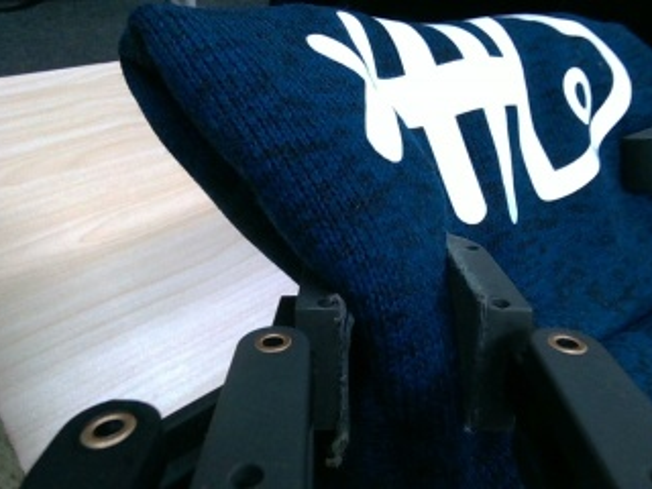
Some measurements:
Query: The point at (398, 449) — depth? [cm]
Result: 8.6
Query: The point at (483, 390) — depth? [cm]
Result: 7.8
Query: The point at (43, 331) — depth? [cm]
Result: 26.6
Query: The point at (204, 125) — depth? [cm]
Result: 8.5
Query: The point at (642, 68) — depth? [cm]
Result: 17.1
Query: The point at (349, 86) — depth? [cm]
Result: 9.3
